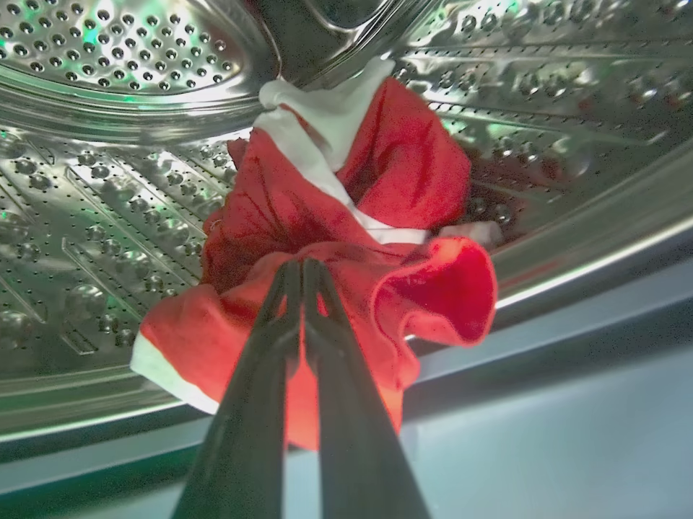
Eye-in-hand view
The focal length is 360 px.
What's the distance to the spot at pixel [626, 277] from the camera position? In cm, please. Somewhere near 14.1 centimeters.
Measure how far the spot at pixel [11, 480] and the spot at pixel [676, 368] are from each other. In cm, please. 24.0 centimeters
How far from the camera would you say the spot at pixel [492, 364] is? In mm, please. Approximately 162 millimeters.
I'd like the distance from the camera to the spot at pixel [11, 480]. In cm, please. About 11.7 centimeters from the camera.
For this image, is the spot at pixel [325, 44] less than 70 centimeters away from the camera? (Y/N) Y.
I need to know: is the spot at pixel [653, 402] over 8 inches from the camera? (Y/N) N.
